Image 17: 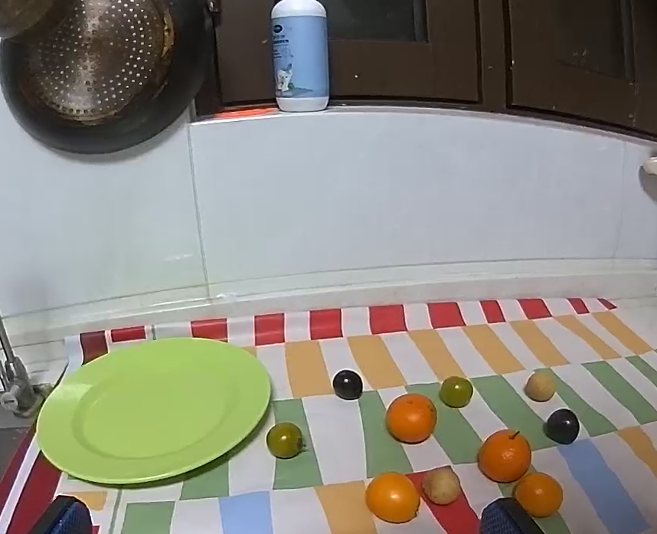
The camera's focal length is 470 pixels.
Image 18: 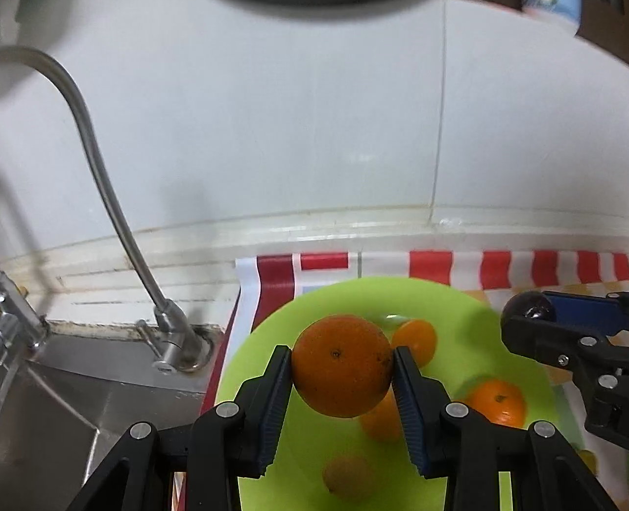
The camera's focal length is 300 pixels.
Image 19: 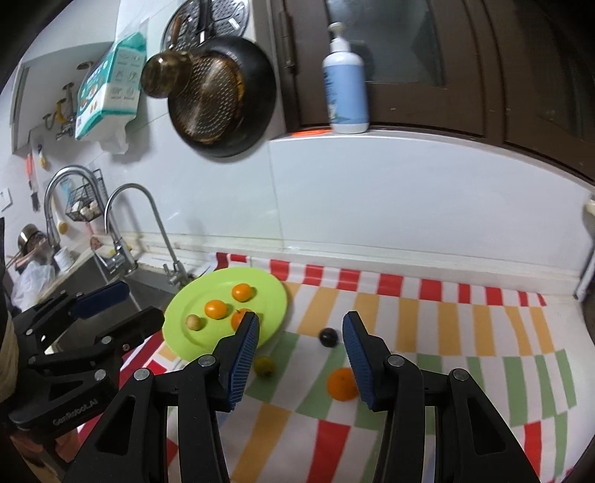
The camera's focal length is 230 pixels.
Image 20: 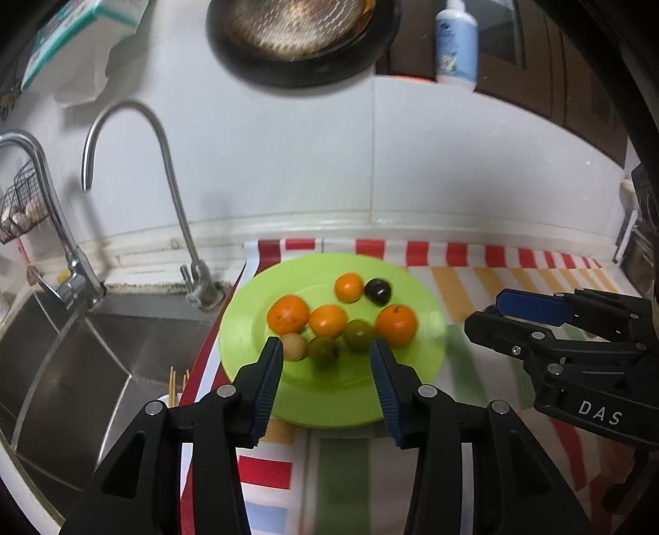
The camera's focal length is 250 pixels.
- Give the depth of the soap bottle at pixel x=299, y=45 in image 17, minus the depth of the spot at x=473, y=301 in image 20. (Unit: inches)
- 7.9 in
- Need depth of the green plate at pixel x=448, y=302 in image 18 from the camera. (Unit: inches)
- 8.5 in
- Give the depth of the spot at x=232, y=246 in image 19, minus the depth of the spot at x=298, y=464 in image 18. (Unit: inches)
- 13.1 in
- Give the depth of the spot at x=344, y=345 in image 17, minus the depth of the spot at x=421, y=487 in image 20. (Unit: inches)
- 18.7 in
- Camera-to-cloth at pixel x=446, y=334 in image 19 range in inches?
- 10.9 in
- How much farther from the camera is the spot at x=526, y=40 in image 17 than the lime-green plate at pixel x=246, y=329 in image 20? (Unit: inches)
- 13.3 in
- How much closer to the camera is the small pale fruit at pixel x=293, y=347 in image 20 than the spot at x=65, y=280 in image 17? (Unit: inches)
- 11.3 in
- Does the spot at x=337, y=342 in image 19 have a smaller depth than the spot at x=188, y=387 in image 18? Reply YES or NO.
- NO
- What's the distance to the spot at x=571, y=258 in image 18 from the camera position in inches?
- 9.6 in
